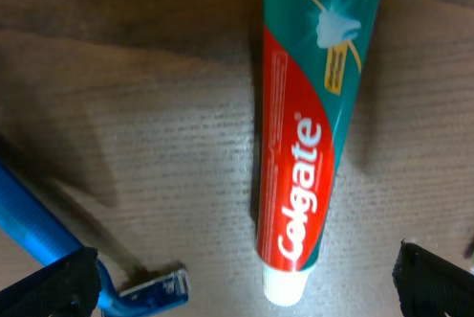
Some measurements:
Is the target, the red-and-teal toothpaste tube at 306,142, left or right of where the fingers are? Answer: right
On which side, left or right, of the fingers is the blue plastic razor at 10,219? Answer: left
